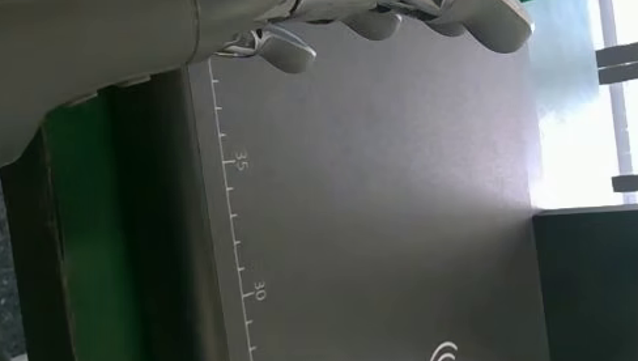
Along the camera's viewing axis, the surface at (73, 181) is 20 centimetres out.
Along the camera's viewing axis, the surface at (126, 317) is 21 centimetres out.
Along the camera's viewing axis, the surface at (46, 287) is 20 centimetres out.
Along the camera's viewing axis, the surface at (394, 263) is 29 centimetres out.
